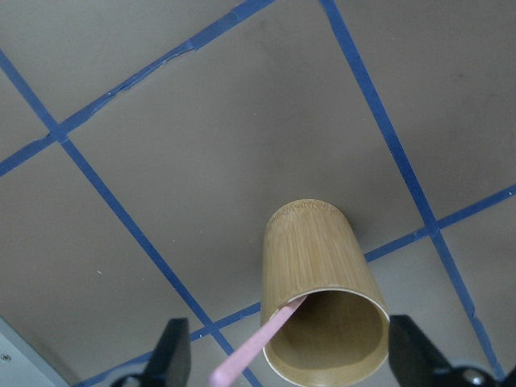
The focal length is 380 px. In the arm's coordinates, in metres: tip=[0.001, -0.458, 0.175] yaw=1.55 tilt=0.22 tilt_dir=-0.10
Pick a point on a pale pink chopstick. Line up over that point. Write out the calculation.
Pale pink chopstick: pixel (228, 371)
Going straight down, the gripper lands at: (276, 193)
Gap right in the picture ~ -0.022 m
Gap up in the picture ~ 0.003 m
Picture right, in the arm's axes = (cos(yaw), sin(yaw)) = (cos(1.55), sin(1.55)) = (0.021, 1.000)
Picture up, in the arm's axes = (-sin(yaw), cos(yaw)) = (-1.000, 0.021)
Move = gap right * picture right + gap up * picture up = -0.022 * (0.021, 1.000) + 0.003 * (-1.000, 0.021) = (-0.003, -0.022) m
Goal = tip + move = (0.001, -0.458) + (-0.003, -0.022) = (-0.002, -0.480) m
Length of the move = sqrt((-0.003)**2 + (-0.022)**2) = 0.022 m
Lined up before moving (within 0.02 m)? 0.022 >= 0.02, so no
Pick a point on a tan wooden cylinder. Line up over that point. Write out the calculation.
Tan wooden cylinder: pixel (332, 343)
Going straight down, the gripper lands at: (276, 193)
Gap right in the picture ~ 0.038 m
Gap up in the picture ~ -0.082 m
Picture right, in the arm's axes = (cos(yaw), sin(yaw)) = (cos(1.55), sin(1.55)) = (0.021, 1.000)
Picture up, in the arm's axes = (-sin(yaw), cos(yaw)) = (-1.000, 0.021)
Move = gap right * picture right + gap up * picture up = 0.038 * (0.021, 1.000) + (-0.082) * (-1.000, 0.021) = (0.083, 0.036) m
Goal = tip + move = (0.001, -0.458) + (0.083, 0.036) = (0.084, -0.422) m
Length of the move = sqrt(0.083**2 + 0.036**2) = 0.090 m
Lined up before moving (within 0.02 m)? 0.090 >= 0.02, so no
